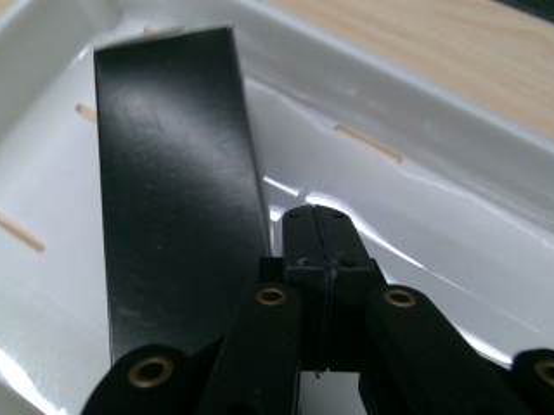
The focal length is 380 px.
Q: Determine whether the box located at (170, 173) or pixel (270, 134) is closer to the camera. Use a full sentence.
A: Of the box located at (170, 173) and pixel (270, 134), the camera is closer to the box located at (170, 173).
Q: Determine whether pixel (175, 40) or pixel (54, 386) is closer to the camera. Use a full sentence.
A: Of pixel (175, 40) and pixel (54, 386), the camera is closer to pixel (175, 40).
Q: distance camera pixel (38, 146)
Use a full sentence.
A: Seen from the camera, pixel (38, 146) lies at a depth of 183 mm.
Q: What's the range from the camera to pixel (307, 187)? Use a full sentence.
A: The distance from the camera to pixel (307, 187) is 174 mm.
